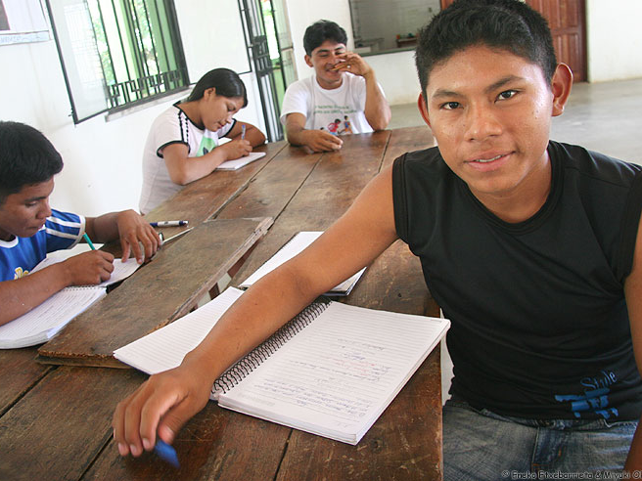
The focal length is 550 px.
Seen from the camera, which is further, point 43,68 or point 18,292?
point 43,68

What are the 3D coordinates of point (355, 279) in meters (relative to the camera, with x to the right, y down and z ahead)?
(0.07, 0.08, 1.16)

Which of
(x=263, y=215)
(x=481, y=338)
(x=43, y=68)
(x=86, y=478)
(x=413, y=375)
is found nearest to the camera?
(x=86, y=478)

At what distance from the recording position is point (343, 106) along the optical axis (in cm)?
303

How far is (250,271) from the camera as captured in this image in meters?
1.26

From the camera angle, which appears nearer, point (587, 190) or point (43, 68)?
point (587, 190)

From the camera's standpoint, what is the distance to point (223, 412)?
2.55 feet

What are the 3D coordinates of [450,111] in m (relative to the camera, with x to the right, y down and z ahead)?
(0.21, -0.20, 0.88)

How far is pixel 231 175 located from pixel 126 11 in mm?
1707

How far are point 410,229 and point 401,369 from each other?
0.99 feet

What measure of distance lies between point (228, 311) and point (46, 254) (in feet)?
3.48

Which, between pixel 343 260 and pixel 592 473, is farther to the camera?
pixel 343 260

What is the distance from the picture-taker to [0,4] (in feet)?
7.51

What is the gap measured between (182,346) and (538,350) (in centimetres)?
61

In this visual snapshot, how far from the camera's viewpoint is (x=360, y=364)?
827 millimetres

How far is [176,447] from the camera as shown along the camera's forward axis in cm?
71

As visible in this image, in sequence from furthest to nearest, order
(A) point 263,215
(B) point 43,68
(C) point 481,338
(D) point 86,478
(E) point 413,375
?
(B) point 43,68 → (A) point 263,215 → (C) point 481,338 → (E) point 413,375 → (D) point 86,478

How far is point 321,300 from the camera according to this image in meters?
1.07

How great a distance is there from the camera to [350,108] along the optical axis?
303cm

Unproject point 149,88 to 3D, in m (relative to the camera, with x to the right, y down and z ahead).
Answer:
(-1.13, -1.00, 3.56)

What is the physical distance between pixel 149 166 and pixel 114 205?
27.6 inches

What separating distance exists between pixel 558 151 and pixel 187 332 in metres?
0.71

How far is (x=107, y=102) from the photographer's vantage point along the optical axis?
9.88 ft
